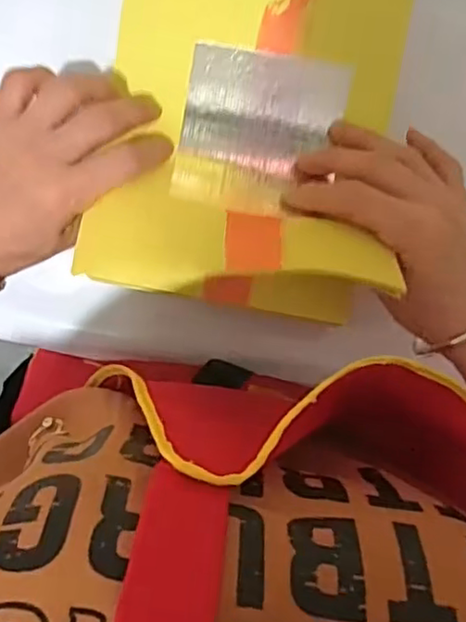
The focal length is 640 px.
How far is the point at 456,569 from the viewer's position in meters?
0.187

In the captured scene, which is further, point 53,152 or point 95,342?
point 95,342

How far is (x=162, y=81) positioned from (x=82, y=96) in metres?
0.058

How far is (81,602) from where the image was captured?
0.539 ft

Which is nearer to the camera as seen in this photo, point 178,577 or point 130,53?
point 178,577

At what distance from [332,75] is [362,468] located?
0.730ft

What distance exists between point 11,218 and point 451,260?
214mm

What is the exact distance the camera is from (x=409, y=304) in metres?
0.323

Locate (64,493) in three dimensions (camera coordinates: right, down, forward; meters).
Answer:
(-0.049, 0.053, 0.189)

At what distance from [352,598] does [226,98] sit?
0.271 meters

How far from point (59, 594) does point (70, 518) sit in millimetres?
21

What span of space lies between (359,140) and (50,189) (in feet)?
0.537

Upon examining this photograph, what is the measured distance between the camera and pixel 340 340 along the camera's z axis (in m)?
0.426

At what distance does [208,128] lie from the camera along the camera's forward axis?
1.172 ft

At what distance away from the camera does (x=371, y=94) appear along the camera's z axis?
1.187 ft

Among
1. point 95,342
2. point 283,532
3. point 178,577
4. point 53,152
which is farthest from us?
point 95,342

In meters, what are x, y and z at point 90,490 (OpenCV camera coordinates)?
(-0.042, 0.052, 0.190)

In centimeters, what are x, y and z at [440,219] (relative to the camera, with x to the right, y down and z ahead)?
(10.1, -4.5, 31.4)

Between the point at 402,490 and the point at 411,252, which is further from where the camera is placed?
the point at 411,252

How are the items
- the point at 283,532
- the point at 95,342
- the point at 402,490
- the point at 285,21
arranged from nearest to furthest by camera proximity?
the point at 283,532 → the point at 402,490 → the point at 285,21 → the point at 95,342

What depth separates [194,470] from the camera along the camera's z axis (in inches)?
7.90

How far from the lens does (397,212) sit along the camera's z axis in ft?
1.036

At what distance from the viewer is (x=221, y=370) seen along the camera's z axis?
1.241 feet
